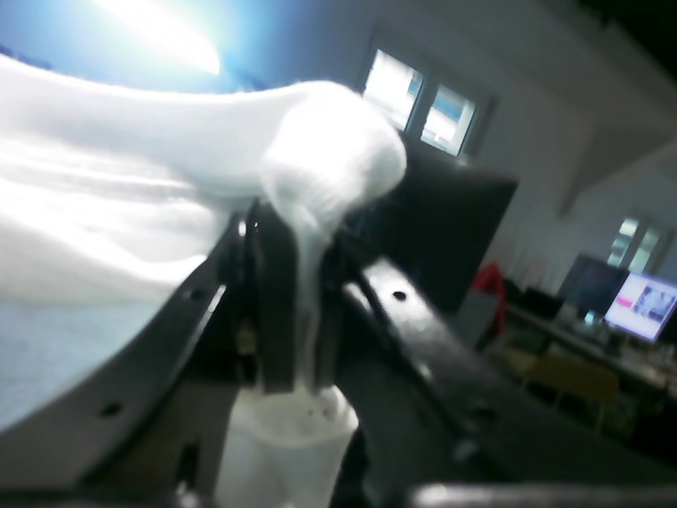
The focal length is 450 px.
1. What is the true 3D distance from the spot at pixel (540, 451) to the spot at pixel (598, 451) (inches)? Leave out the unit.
0.3
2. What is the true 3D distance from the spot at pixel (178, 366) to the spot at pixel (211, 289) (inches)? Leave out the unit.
0.8
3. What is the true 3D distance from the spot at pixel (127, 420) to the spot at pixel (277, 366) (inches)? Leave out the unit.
1.8
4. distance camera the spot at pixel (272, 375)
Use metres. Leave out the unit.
0.097
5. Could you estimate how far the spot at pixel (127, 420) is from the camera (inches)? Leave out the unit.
2.1
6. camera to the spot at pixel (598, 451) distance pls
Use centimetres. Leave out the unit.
5.3
